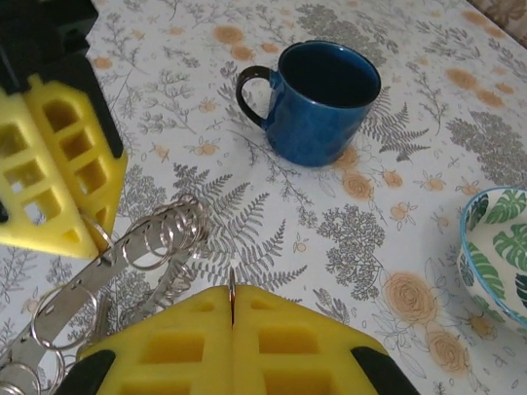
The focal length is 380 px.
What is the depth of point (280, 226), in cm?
32.1
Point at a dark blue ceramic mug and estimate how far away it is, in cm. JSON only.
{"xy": [316, 113], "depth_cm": 30.2}
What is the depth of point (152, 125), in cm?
37.6
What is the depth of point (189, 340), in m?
0.072
